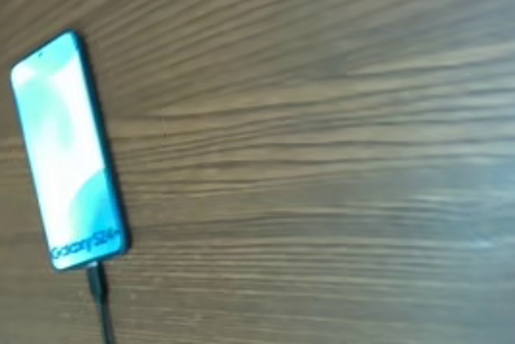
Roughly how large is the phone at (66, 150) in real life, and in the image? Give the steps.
Real span ~ 15.8 cm
Endpoints: (42, 45), (92, 261)
Span in the image = sqrt((92 - 42)**2 + (261 - 45)**2) = 222 px
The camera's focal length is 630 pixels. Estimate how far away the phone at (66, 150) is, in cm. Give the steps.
Distance = focal length * real span / span in the image = 630 * 15.8 / 222 = 44.8 cm
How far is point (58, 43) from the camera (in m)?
0.44
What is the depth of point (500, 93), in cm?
29.0
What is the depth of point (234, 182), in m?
0.37
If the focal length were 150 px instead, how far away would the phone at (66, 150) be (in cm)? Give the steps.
Distance = focal length * real span / span in the image = 150 * 15.8 / 222 = 10.7 cm
